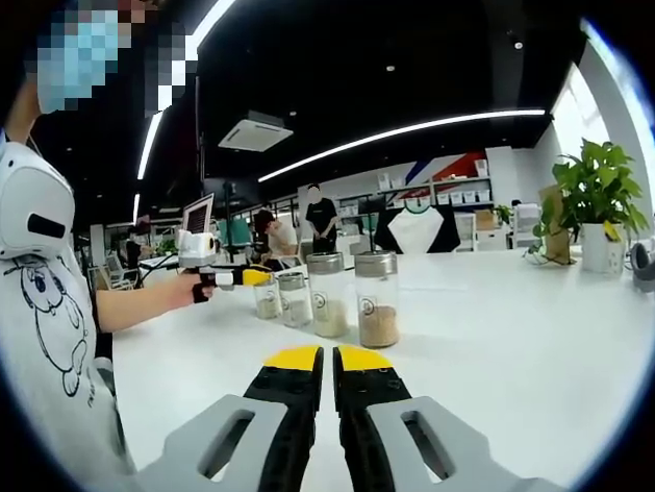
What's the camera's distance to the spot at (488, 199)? I'd say 370.3cm.
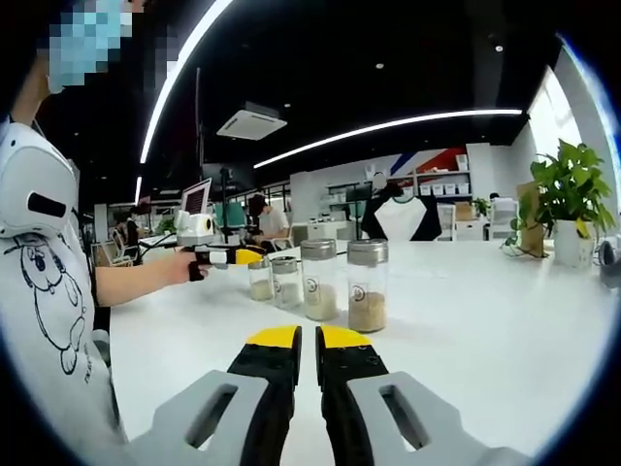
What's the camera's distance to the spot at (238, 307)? I'd say 36.0cm.
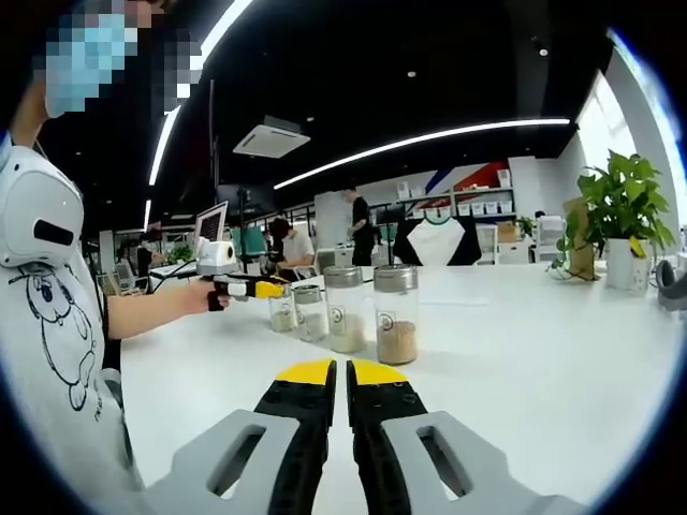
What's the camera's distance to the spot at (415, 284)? I'd say 25.7cm.
